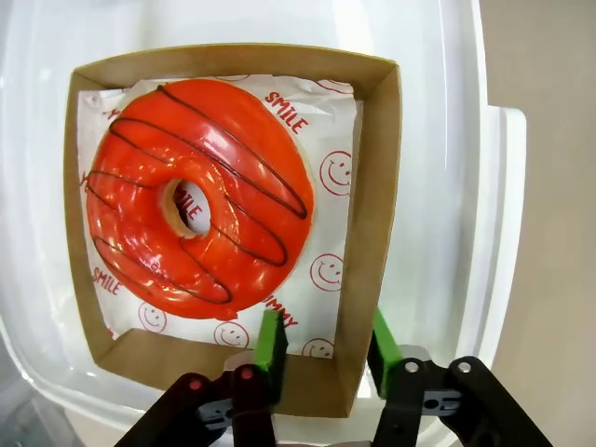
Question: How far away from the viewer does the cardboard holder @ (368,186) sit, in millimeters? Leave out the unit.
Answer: 116

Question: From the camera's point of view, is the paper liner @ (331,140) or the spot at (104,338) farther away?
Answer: spot at (104,338)

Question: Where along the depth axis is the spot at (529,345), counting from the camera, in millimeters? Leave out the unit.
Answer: 149

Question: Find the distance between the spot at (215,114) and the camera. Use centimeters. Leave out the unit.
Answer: 10.6

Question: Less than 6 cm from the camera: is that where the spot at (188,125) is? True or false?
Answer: false

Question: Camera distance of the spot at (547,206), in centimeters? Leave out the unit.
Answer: 13.2

